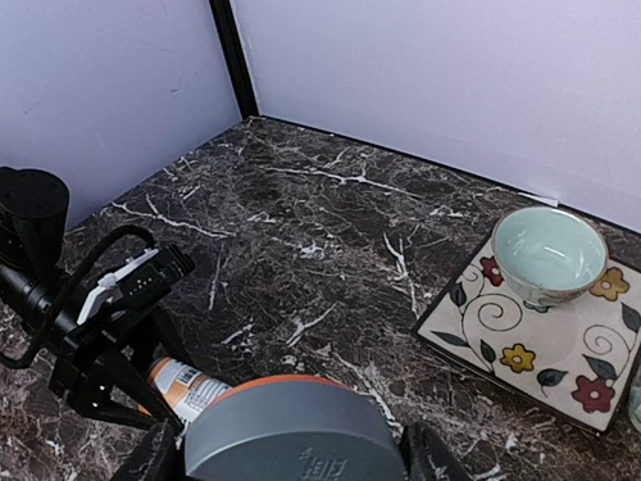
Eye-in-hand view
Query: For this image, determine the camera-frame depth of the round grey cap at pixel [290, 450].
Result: The camera is 7.3 centimetres from the round grey cap at pixel [290, 450].
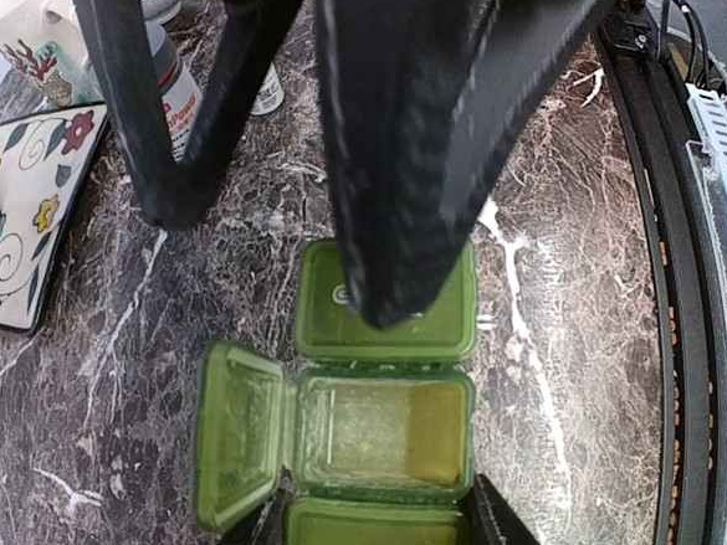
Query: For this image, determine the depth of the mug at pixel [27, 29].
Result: The camera is 22.1 centimetres from the mug at pixel [27, 29].
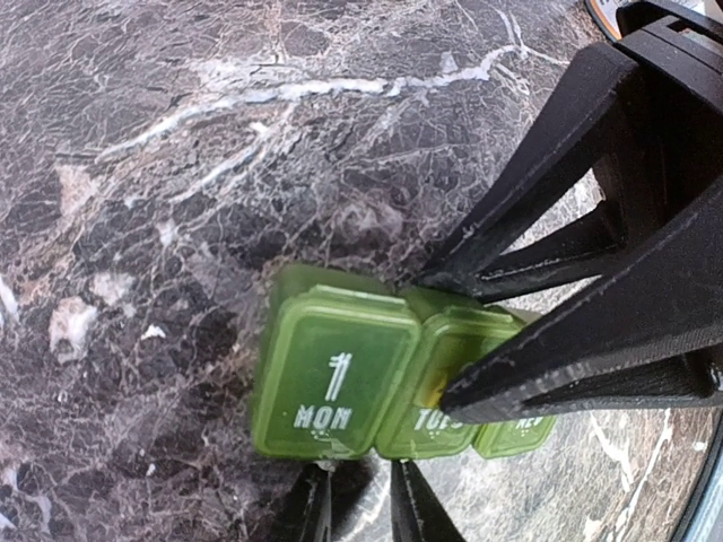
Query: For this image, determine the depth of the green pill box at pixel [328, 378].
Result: The camera is 7.4 centimetres from the green pill box at pixel [328, 378].
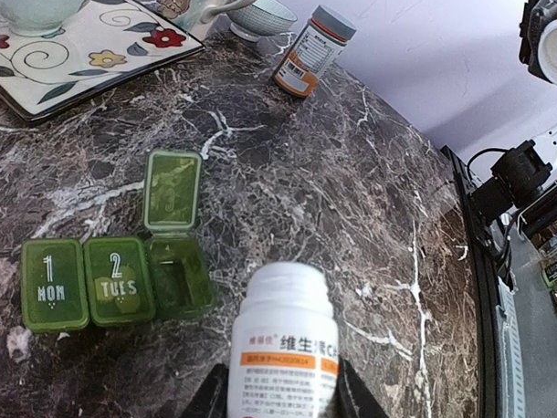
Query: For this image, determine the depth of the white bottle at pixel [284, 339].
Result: The camera is 7.5 centimetres from the white bottle at pixel [284, 339].
